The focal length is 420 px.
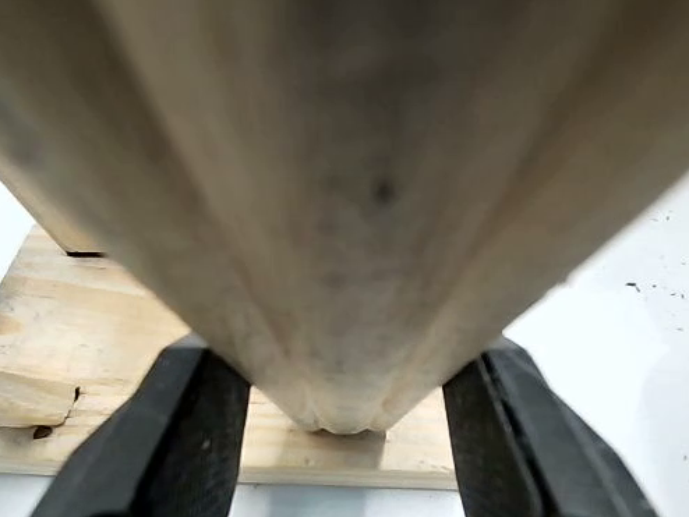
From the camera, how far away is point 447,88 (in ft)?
0.117

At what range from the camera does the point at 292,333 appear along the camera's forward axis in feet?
0.207

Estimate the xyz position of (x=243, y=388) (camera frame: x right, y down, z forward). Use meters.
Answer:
(-0.020, 0.025, 0.080)

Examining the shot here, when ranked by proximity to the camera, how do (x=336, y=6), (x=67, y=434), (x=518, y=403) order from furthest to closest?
(x=67, y=434)
(x=518, y=403)
(x=336, y=6)

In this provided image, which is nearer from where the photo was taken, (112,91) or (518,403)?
(112,91)

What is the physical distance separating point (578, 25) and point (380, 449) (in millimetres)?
120

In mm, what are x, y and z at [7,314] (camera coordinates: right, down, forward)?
(-137, 23, 169)

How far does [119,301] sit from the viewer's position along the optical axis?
169 millimetres

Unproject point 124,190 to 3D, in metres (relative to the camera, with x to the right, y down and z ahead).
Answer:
(-0.022, -0.007, 0.042)

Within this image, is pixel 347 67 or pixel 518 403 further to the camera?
pixel 518 403

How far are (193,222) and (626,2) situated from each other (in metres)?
0.043

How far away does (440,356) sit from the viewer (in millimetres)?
68

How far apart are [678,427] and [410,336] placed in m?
0.180

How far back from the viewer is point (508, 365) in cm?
6.8

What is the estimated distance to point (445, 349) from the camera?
0.066m

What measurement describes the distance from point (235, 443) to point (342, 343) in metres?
0.032

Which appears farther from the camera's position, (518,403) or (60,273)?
(60,273)

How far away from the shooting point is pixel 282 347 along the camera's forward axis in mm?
67

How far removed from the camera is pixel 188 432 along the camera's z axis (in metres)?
0.060

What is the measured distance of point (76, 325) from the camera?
16.3cm

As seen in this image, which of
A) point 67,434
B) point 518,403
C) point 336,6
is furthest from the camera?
point 67,434

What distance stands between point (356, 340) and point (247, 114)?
3.7cm

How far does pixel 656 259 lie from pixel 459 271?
0.227m
